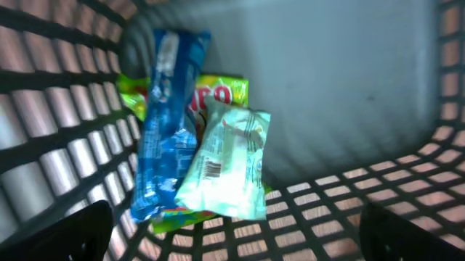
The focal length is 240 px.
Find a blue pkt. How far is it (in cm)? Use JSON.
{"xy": [163, 124], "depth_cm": 20.6}
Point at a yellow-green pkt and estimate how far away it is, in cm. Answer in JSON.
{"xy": [218, 90], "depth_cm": 25.7}
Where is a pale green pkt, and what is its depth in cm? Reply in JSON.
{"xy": [225, 164], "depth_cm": 20.6}
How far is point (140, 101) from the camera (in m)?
0.239
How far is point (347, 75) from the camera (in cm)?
28.3
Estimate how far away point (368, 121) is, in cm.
29.7
